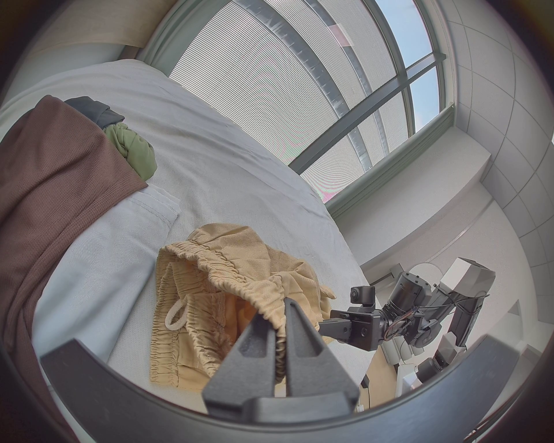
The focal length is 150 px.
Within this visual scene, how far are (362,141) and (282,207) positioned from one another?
1461 mm

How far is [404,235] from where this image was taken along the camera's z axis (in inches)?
61.33

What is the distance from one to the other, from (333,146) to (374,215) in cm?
113.9

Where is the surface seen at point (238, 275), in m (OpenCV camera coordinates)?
(-0.032, 0.045, 0.119)

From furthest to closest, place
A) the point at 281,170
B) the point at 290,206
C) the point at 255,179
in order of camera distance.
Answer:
the point at 281,170 → the point at 290,206 → the point at 255,179

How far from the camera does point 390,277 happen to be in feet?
6.297

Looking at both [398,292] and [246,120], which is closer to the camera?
[398,292]

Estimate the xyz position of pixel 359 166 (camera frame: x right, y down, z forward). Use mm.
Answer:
(1007, -684, 1632)

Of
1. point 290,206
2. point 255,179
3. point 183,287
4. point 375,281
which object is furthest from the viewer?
point 375,281

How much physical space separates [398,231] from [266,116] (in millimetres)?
2016

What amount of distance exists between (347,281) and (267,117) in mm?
1291

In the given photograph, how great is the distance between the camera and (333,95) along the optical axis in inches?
40.76

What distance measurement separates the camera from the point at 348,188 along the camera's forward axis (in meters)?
1.767

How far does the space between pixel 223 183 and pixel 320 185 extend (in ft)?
5.080

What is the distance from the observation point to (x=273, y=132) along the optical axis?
1.200 metres

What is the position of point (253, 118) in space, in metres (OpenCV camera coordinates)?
(-0.187, -0.835, 1.056)

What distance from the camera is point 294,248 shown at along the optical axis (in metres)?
0.457

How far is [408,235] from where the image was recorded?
156.8 cm

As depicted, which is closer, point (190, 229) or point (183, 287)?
point (183, 287)

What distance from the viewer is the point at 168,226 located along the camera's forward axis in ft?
0.606

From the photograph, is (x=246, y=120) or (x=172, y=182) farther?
(x=246, y=120)

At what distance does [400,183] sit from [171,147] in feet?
8.032

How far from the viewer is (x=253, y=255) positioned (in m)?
0.165
